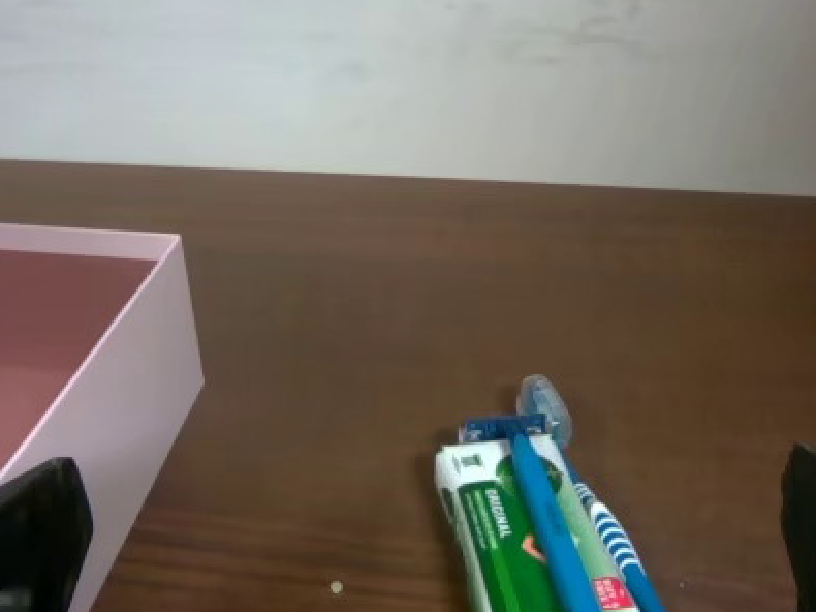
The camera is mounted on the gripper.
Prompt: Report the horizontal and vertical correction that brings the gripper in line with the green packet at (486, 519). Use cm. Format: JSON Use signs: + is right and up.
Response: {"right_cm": 2.9, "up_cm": -13.4}

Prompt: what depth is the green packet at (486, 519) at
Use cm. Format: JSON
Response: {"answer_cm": 26.1}

